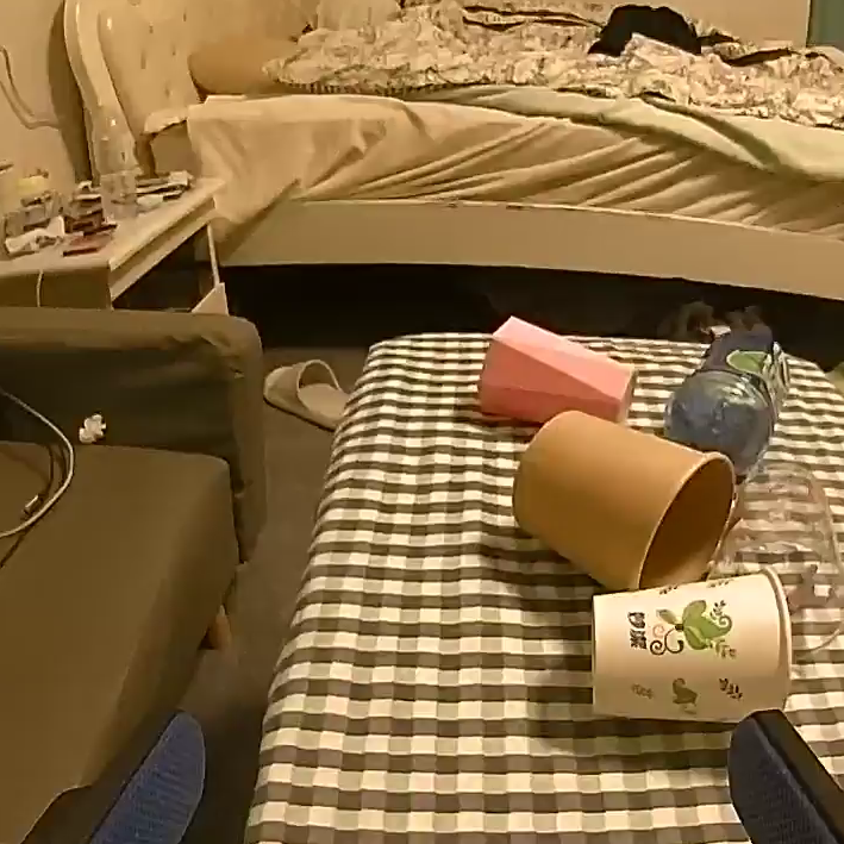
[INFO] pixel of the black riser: Not in the image
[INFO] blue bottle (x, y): [725, 406]
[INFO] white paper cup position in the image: [689, 644]
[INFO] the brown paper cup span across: 8 cm
